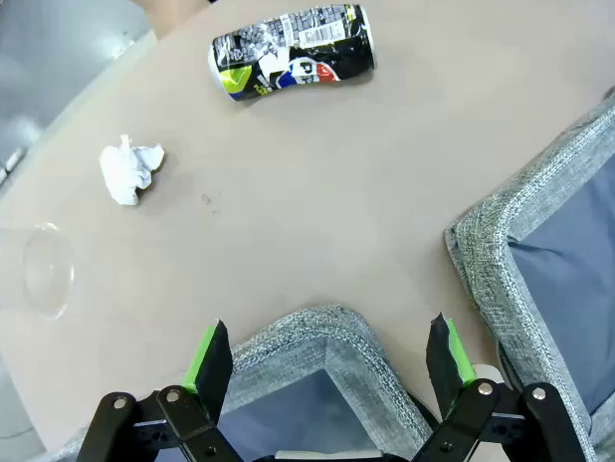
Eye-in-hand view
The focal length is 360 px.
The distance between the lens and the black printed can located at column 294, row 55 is 9 in.
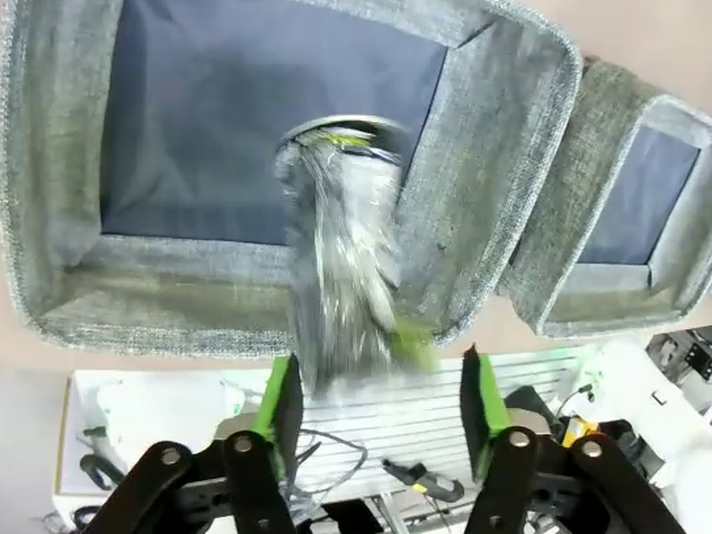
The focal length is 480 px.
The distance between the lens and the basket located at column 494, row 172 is 12 in.
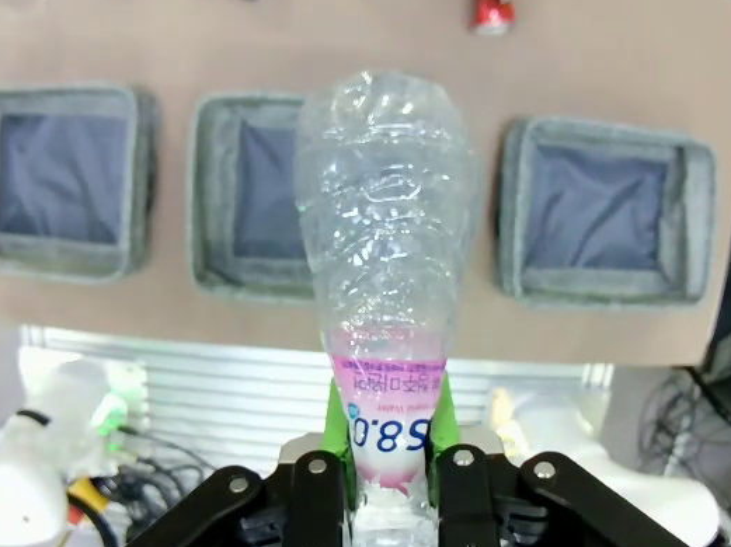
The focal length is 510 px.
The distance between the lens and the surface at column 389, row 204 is 5 in.
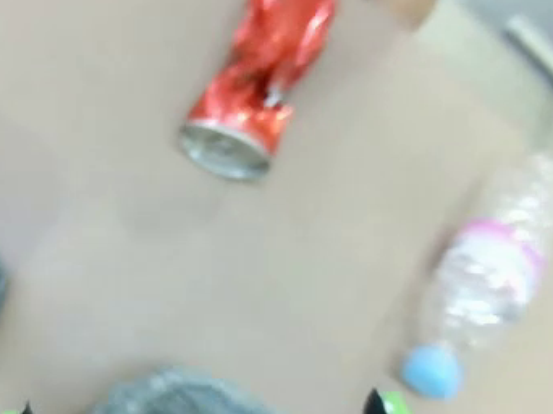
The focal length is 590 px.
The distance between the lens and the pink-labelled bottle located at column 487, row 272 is 13 in.
